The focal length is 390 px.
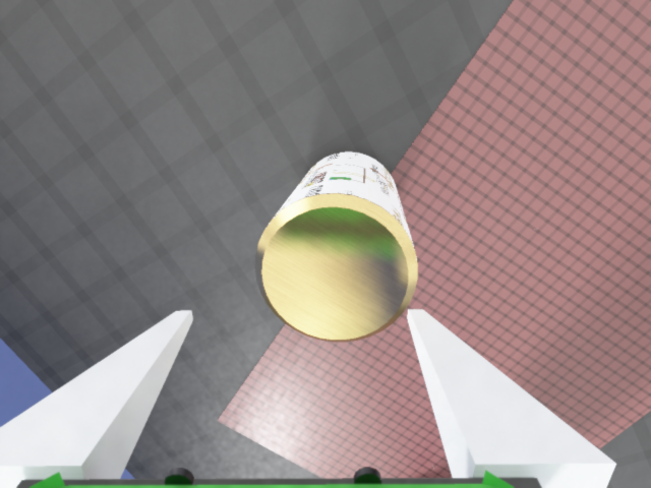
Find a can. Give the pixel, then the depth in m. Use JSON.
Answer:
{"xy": [339, 252], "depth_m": 0.149}

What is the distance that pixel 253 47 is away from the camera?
24.0 cm

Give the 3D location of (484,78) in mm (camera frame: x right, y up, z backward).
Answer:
(95, 99, -232)

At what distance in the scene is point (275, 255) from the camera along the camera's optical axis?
6.01 inches

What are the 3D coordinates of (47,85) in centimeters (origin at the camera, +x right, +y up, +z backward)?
(-18.7, 10.6, -26.1)

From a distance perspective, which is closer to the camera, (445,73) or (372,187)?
(372,187)

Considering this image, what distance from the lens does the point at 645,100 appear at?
8.94 inches

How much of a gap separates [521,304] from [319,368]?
6.40 inches

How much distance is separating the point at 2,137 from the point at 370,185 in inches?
10.90

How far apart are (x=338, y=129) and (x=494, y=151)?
0.330 feet

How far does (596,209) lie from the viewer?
252mm

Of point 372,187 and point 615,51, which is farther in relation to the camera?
point 615,51

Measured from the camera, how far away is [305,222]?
146mm

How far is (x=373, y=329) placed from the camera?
16.0cm

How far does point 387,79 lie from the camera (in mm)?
238

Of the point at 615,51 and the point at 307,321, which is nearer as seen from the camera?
the point at 307,321

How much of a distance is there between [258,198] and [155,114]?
88 millimetres

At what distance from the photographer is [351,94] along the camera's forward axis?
24.3 cm
